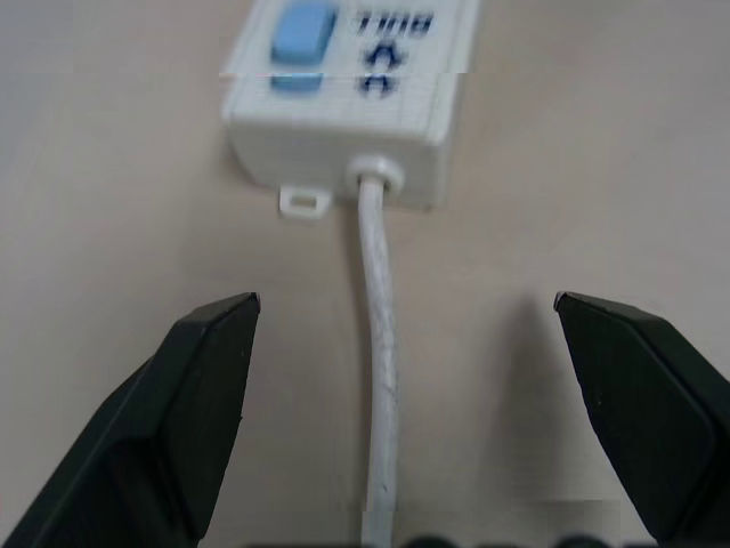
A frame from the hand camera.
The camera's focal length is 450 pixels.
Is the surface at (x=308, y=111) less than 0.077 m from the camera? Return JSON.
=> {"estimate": false}
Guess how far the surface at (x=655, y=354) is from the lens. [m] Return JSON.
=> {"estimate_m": 0.068}
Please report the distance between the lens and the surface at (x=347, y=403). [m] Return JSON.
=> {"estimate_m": 0.113}
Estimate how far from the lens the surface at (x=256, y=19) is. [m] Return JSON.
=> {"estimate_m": 0.131}
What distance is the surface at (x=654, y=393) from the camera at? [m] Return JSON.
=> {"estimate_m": 0.068}
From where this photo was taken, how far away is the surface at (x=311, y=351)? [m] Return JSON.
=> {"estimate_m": 0.120}
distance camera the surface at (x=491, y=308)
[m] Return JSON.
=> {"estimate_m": 0.118}
